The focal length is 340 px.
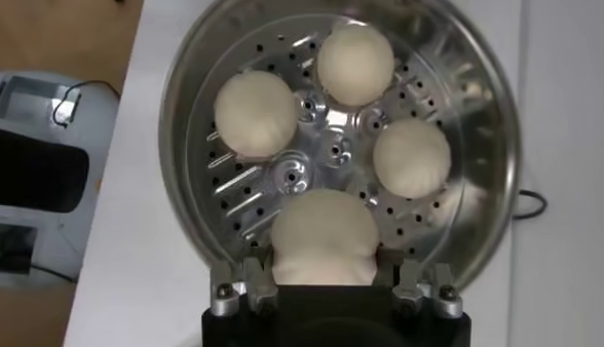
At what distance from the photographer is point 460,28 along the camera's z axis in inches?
11.44

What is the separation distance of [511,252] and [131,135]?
56.9 centimetres

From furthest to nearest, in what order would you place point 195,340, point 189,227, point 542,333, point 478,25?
point 478,25 → point 542,333 → point 195,340 → point 189,227

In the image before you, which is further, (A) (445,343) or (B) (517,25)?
(B) (517,25)

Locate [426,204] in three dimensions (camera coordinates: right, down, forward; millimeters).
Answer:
(123, 31, 329)

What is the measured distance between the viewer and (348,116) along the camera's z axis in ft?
1.09

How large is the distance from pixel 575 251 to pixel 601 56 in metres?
0.32

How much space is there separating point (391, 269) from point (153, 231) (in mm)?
338

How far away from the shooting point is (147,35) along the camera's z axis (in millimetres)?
470

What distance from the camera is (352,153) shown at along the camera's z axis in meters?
0.33

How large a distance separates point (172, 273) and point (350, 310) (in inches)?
13.56

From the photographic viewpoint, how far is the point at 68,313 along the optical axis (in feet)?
3.52

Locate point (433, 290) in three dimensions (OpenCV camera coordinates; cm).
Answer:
(6.2, 5.5, 15.7)

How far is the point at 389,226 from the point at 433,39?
186 mm

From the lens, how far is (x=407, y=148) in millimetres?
300

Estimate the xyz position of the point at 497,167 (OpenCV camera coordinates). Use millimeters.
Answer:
(169, -5, 285)

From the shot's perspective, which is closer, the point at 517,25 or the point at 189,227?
the point at 189,227

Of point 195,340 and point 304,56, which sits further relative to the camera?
point 195,340

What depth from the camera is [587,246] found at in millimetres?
514

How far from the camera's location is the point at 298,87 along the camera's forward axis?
33.4 centimetres

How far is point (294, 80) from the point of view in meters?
0.34

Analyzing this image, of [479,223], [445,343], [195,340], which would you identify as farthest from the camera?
[195,340]

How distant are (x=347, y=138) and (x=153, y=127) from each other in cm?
27.6
